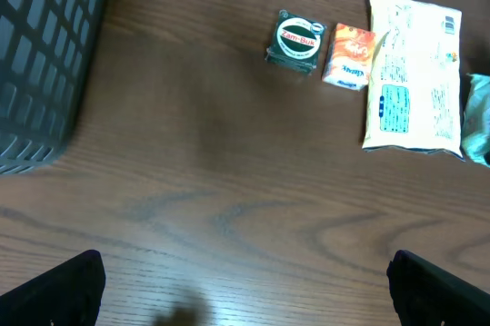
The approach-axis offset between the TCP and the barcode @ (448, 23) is 13.8 inches.
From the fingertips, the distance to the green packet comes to 12.7 inches.
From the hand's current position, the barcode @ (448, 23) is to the right.
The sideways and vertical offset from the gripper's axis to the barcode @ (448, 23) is 10.4 inches right and 2.8 inches up.
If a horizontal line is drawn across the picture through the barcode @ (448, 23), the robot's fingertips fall below it.
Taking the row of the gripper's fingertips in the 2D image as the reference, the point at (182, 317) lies below it.
